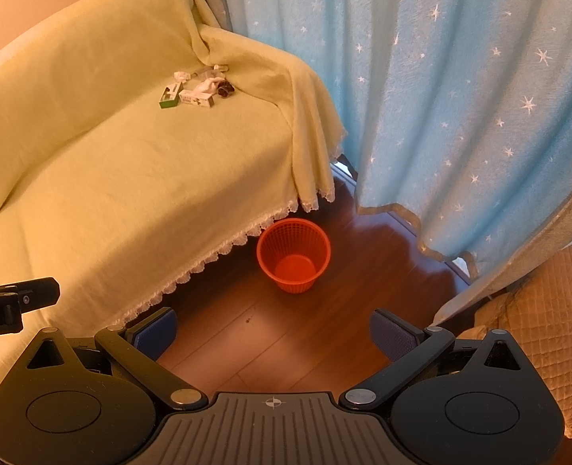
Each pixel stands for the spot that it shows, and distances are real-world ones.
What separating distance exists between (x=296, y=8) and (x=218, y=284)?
0.886m

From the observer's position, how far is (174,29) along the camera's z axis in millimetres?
783

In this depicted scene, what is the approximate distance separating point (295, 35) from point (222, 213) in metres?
0.549

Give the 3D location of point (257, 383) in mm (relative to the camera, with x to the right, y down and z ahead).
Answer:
(-85, 459, 818)

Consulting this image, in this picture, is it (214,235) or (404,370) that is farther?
(214,235)

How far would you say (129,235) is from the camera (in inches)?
24.61

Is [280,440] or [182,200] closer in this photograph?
[280,440]

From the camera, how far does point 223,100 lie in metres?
0.818

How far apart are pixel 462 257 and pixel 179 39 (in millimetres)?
1232

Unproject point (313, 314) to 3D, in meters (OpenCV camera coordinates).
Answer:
(0.087, 0.259, 0.914)

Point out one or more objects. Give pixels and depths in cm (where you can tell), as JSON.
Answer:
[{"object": "white box", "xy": [196, 99], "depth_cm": 80.2}, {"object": "quilted tan cushion", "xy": [544, 322]}, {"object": "orange mesh bin", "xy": [294, 254]}, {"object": "dark wood floor", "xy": [314, 342], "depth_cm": 87.1}, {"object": "green box", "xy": [169, 96], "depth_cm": 81.4}, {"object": "sofa", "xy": [107, 171], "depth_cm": 70.1}]

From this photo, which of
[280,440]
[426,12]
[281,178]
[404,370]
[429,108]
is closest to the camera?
[280,440]

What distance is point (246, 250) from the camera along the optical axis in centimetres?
102.2

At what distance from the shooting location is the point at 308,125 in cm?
75.7

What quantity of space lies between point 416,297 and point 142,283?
86.0 cm

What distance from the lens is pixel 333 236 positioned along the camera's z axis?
1.041 m

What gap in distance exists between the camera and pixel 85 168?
0.714 m

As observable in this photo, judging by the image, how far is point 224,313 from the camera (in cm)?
92.3
